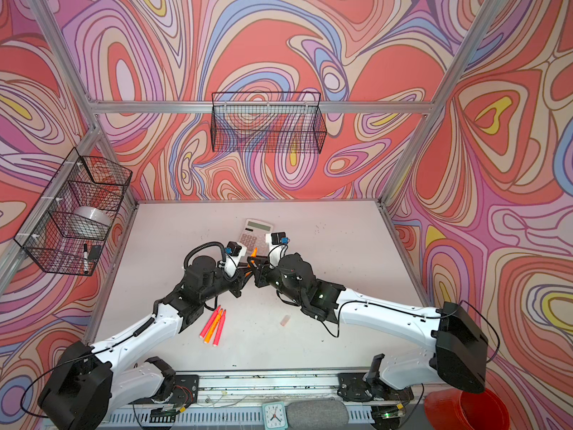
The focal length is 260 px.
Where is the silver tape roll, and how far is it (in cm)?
(87, 222), 70.9 cm
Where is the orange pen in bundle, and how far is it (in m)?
(217, 318), 0.869 m
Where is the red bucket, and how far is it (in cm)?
(486, 408), 62.4 cm
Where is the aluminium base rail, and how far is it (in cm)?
(236, 400), 73.5 cm
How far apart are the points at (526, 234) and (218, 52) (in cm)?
97.0
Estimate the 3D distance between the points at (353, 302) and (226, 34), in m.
0.831
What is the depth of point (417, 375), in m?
0.539
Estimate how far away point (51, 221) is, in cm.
70.4
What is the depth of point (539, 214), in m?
0.606
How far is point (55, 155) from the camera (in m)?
0.770
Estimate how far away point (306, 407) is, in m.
0.688
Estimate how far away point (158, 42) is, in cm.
80.1
